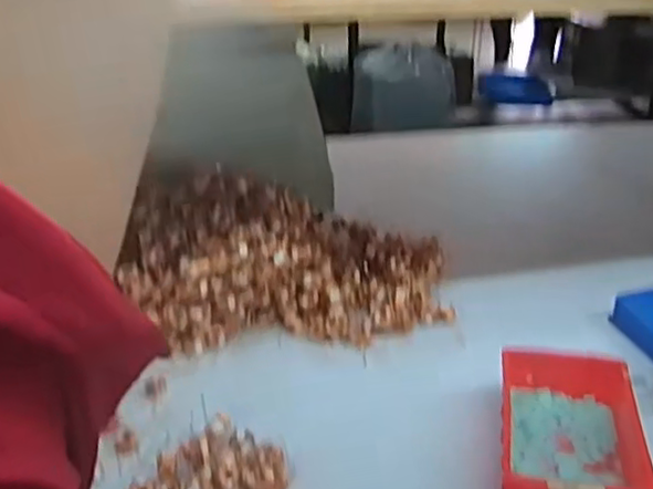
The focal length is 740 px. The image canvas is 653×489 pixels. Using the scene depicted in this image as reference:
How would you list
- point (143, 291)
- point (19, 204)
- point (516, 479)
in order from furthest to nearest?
point (143, 291) → point (516, 479) → point (19, 204)

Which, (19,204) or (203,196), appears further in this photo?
(203,196)

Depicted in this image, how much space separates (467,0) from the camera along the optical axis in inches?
26.49

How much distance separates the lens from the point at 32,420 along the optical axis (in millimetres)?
156

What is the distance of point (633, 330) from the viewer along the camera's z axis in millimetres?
899

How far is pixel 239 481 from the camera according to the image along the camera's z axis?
0.685 meters

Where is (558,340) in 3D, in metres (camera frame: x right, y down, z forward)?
(0.283, 0.117, 0.895)

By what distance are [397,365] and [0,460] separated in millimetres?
772

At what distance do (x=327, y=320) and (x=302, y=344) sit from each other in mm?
42

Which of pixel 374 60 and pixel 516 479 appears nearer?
pixel 516 479

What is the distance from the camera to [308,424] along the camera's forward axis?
86.4cm

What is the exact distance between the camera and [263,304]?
36.33 inches

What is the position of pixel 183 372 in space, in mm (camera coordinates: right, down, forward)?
(-160, 144, 872)

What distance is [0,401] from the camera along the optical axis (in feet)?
0.488

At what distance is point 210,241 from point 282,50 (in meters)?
0.346

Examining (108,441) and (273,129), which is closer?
(108,441)

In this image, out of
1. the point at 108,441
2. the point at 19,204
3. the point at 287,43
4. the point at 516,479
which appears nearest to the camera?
the point at 19,204

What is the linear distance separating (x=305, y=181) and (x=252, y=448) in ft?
1.602

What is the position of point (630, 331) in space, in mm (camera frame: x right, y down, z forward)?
(378, 109, 906)

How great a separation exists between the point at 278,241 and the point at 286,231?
16 millimetres

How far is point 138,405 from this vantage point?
81.2 cm

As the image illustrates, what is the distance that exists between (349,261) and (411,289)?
108 mm

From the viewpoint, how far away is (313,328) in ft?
3.003
